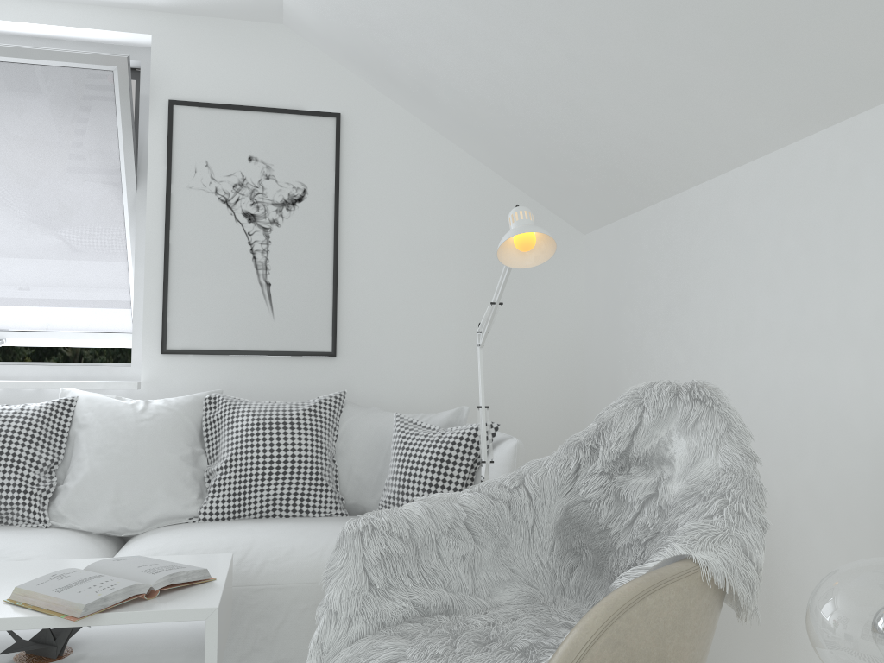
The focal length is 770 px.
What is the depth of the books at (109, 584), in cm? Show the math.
Edge pixels: (5, 601), (213, 579)
Real size: about 44.0 cm
Apparent size = sqrt((213 - 5)^2 + (601 - 579)^2) = 209 px
Depth = focal length * real size / apparent size = 770 * 44.0 / 209 = 162.1 cm
